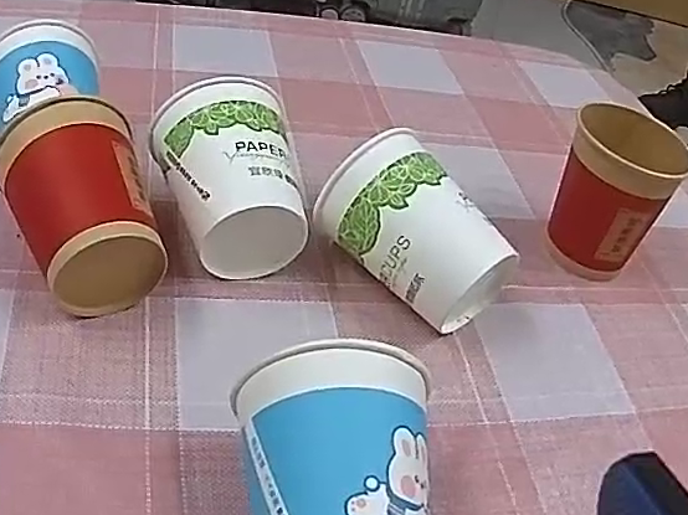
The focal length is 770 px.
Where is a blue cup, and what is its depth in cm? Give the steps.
Pixel: (337, 447)
Edges: (247, 485), (428, 482)
Size in pixels = sqrt((428 - 247)^2 + (485 - 482)^2) = 181 px
Physical size: about 6.2 cm
Distance from the camera = focal length * physical size / size in pixels = 770 * 6.2 / 181 = 26.4 cm
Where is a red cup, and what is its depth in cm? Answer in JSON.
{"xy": [606, 166], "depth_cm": 38.9}
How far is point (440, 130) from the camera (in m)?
0.544
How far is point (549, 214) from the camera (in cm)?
48.5
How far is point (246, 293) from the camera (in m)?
0.384
